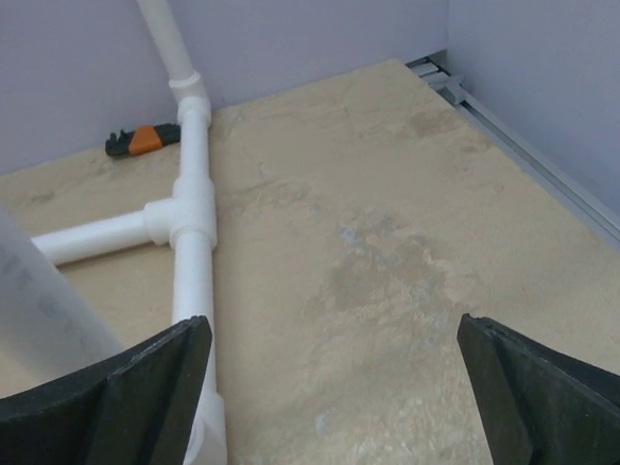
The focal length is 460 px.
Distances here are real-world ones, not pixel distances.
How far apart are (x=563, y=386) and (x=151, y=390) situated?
87 millimetres

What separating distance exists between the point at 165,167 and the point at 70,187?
94mm

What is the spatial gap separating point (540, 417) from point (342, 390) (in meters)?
0.178

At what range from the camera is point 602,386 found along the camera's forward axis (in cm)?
8.1

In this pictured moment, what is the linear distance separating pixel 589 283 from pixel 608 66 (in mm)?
168

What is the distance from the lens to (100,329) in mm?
153

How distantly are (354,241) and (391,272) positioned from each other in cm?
4.1

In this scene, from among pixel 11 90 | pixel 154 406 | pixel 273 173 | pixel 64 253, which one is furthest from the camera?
pixel 11 90

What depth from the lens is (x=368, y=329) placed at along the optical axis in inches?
11.15

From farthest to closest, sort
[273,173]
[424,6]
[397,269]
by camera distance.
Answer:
[424,6] > [273,173] > [397,269]

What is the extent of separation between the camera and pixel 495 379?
117mm

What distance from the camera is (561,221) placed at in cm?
31.5

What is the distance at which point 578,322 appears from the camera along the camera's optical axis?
0.847ft

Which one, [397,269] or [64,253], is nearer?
[397,269]

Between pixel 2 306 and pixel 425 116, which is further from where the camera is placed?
pixel 425 116

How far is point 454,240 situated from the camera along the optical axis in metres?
0.320

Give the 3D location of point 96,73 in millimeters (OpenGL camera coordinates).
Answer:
(-210, 156, -466)

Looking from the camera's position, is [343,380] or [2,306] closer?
[2,306]

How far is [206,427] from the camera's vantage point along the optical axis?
21.6 cm

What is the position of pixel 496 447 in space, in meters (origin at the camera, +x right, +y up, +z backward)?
(0.049, -0.056, -0.117)

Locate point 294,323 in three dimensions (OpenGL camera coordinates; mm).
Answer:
(-9, -58, -296)

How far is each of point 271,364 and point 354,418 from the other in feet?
0.200

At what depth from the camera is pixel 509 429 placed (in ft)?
0.350
